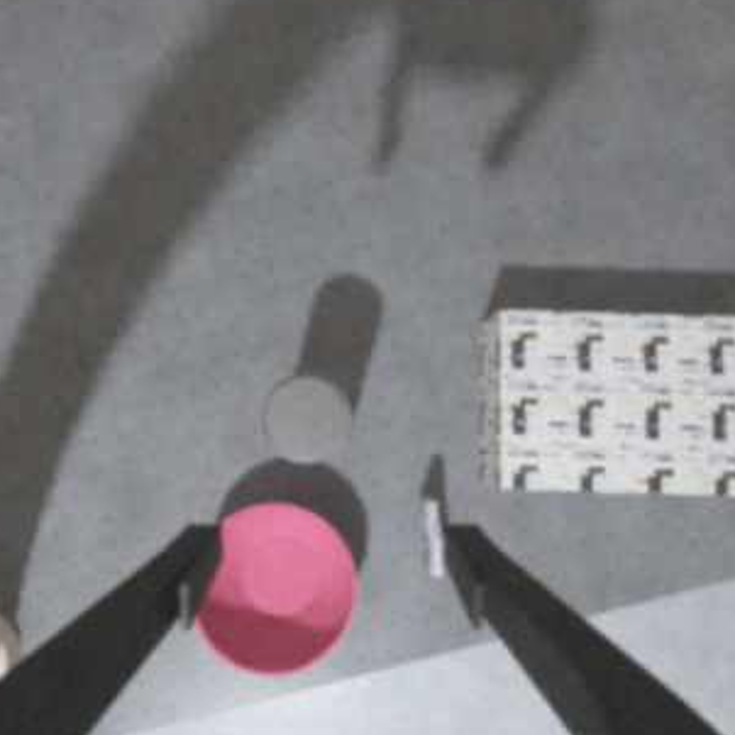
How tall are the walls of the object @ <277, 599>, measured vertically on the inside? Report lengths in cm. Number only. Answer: 4.1
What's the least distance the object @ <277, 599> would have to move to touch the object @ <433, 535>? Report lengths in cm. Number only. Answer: 6.5
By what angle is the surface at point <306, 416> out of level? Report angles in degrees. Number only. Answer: 0
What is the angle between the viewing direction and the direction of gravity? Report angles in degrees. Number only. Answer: 9
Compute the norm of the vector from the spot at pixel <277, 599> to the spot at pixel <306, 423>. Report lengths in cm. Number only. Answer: 20.2
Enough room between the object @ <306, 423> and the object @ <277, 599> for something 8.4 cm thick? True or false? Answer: false
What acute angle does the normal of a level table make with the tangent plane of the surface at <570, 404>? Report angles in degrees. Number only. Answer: 90
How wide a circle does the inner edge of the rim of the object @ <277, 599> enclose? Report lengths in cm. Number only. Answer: 13.7
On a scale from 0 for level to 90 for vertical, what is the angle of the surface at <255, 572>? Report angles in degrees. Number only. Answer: 1
